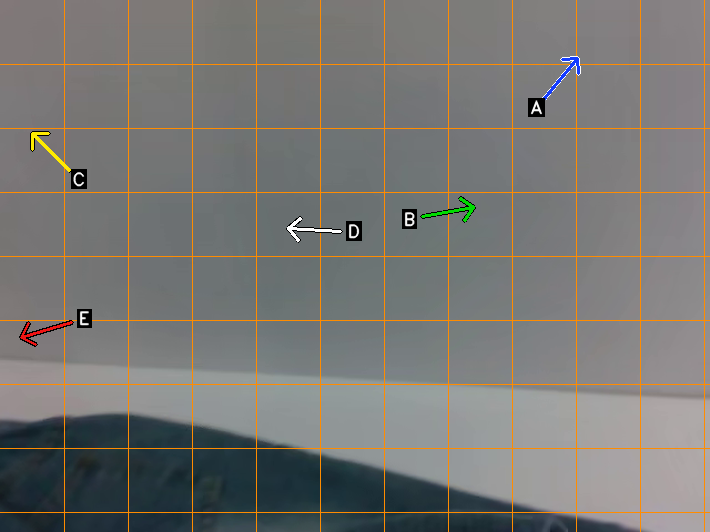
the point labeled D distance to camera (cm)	45.8
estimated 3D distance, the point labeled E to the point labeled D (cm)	29.2
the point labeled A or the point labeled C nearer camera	point labeled A
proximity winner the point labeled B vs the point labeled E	point labeled B
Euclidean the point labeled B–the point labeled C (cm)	30.9
